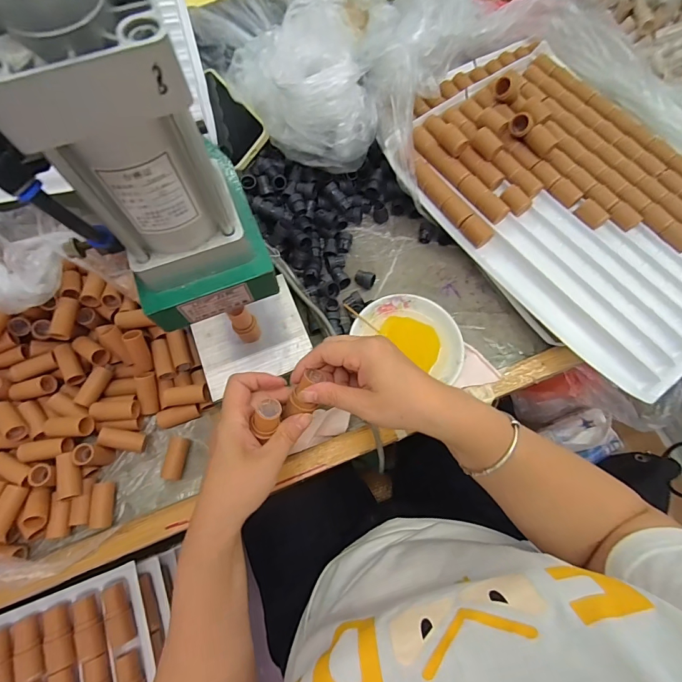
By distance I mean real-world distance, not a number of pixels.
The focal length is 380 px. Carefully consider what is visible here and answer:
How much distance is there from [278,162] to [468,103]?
10.74 inches

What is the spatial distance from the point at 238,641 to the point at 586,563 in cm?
28.8

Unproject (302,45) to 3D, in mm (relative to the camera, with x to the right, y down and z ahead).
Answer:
(-41, -316, 412)

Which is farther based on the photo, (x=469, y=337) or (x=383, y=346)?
(x=469, y=337)

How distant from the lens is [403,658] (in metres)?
0.22

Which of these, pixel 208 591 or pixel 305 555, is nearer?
pixel 208 591

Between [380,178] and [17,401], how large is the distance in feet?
1.72

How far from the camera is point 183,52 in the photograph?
0.53m

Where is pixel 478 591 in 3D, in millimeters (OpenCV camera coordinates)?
(88, 160, 246)

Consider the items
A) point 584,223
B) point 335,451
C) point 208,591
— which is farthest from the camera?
point 584,223

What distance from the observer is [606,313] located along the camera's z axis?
0.43 metres

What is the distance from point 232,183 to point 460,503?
0.42 m

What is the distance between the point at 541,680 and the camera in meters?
0.18

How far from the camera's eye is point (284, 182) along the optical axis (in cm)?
51.2

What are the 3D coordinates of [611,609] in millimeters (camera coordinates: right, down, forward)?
(142, 141, 202)

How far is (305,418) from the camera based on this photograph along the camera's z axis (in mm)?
335

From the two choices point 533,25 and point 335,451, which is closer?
point 335,451

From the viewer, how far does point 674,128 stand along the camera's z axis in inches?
21.04

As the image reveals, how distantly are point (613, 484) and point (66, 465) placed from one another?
0.52 metres

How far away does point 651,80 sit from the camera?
21.37 inches

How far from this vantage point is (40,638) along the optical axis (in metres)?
0.40

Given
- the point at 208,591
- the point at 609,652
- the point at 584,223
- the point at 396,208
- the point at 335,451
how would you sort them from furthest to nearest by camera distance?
the point at 396,208 > the point at 584,223 > the point at 335,451 > the point at 208,591 > the point at 609,652

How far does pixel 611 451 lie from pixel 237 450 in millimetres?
722
